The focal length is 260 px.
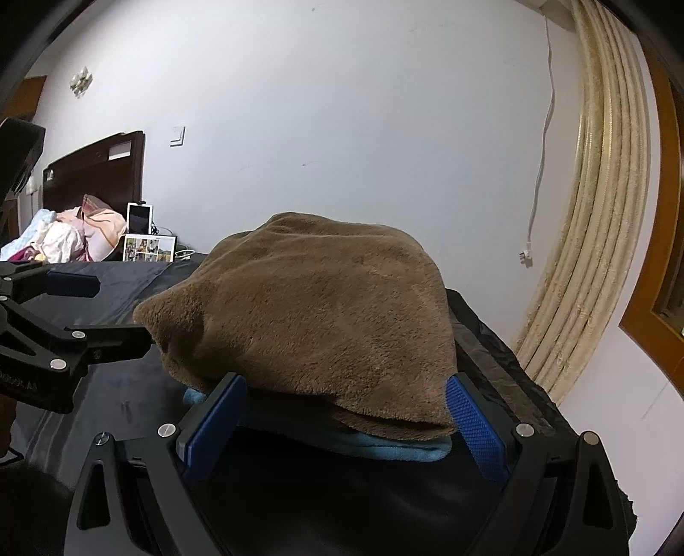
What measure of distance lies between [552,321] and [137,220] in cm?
172.3

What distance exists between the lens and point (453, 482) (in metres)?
0.194

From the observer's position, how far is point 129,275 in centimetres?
43.7

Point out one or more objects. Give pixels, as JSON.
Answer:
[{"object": "bed headboard", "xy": [98, 171]}, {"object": "blue garment", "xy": [402, 447]}]

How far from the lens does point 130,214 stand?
0.811 metres

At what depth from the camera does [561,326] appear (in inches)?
28.59

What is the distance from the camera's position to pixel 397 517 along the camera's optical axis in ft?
0.531

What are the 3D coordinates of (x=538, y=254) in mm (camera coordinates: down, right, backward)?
(-200, 845, -908)

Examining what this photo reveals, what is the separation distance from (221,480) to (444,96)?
1.159 meters

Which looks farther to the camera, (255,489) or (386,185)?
(386,185)

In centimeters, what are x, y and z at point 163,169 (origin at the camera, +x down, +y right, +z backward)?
(-60.4, -83.4, -89.0)

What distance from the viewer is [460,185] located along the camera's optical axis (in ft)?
2.804

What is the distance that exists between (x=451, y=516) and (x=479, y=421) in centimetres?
17.7

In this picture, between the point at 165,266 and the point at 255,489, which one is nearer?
the point at 255,489

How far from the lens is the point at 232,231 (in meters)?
1.009

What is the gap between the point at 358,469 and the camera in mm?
203

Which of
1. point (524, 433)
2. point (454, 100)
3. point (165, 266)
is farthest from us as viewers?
point (454, 100)

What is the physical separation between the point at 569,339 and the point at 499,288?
397 mm
